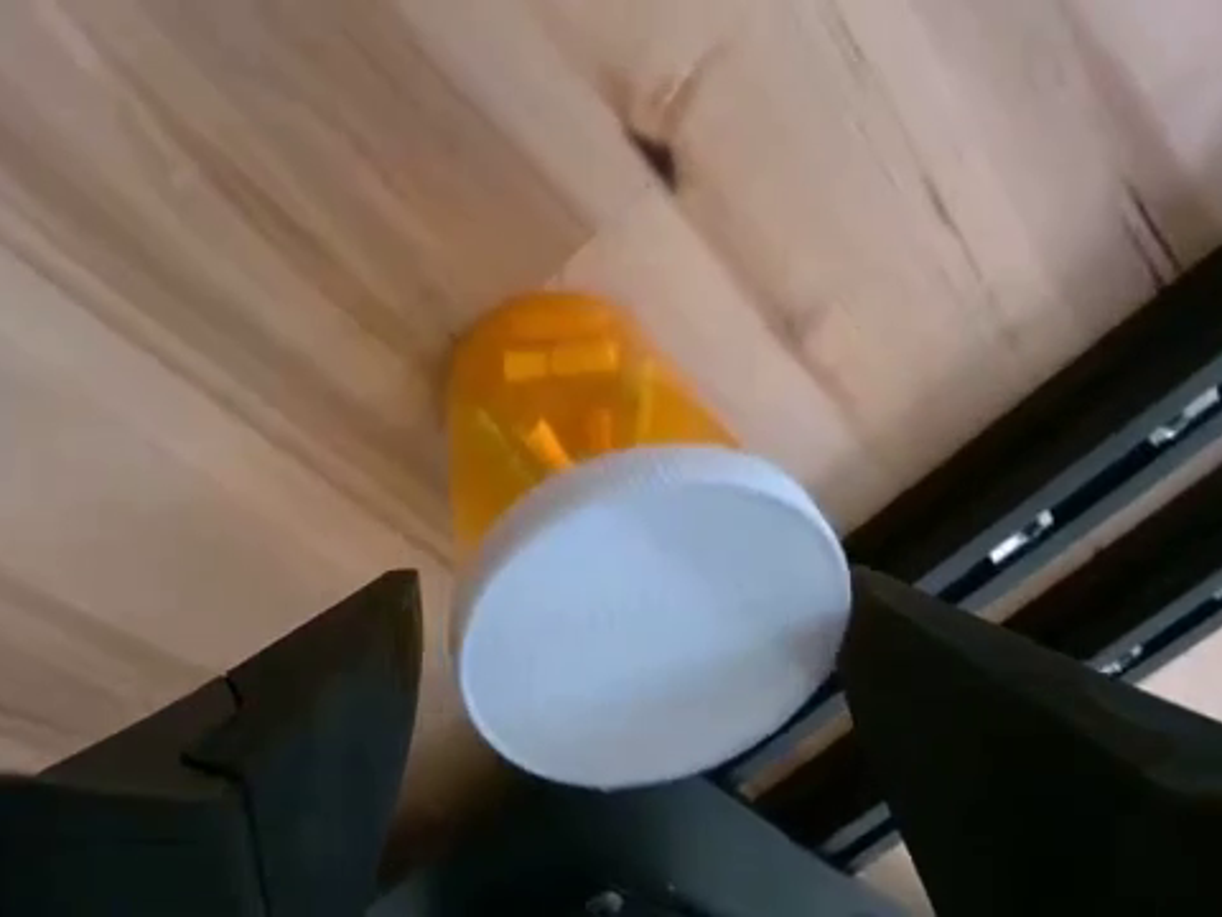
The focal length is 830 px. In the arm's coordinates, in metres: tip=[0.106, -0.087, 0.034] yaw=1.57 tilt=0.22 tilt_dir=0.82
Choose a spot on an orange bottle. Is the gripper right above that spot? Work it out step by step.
Orange bottle: at (607, 574)
Going straight down, the gripper lands at: (642, 599)
Error right in the picture ~ -0.009 m
Error up in the picture ~ 0.018 m
Picture right, in the arm's axes = (cos(yaw), sin(yaw)) = (cos(1.57), sin(1.57)) = (0.001, 1.000)
Picture up, in the arm's axes = (-sin(yaw), cos(yaw)) = (-1.000, 0.001)
Move = error right * picture right + error up * picture up = -0.009 * (0.001, 1.000) + 0.018 * (-1.000, 0.001) = (-0.018, -0.009) m
Goal = tip + move = (0.106, -0.087) + (-0.018, -0.009) = (0.088, -0.096) m
Distance to move = sqrt((-0.018)**2 + (-0.009)**2) = 0.02012 m
Lined up (within 0.02 m)? 0.02012 >= 0.02, so no
